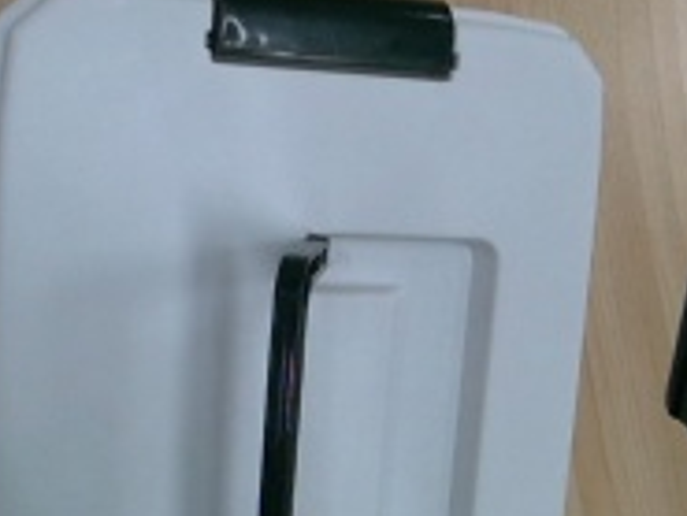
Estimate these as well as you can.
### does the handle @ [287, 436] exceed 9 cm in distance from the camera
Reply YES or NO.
YES

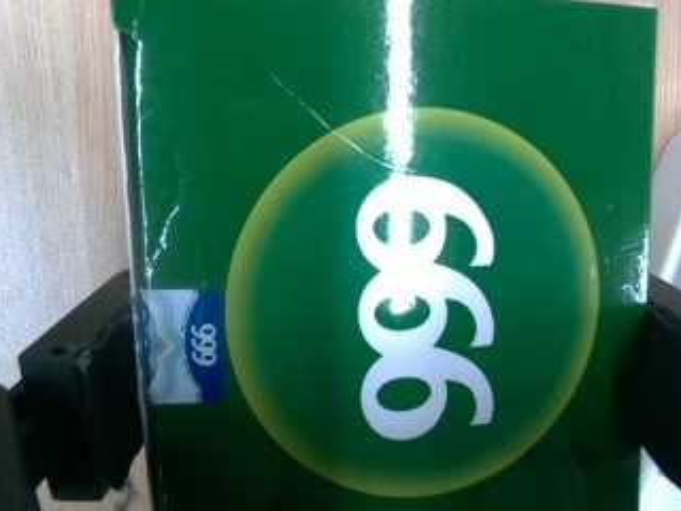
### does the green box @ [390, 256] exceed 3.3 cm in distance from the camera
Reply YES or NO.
YES

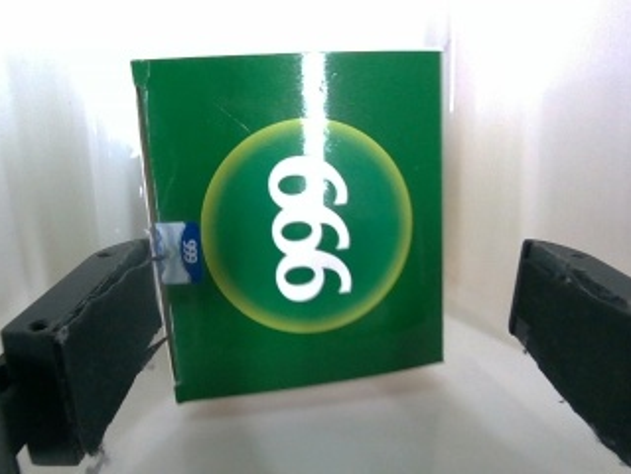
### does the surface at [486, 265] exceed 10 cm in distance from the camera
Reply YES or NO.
YES

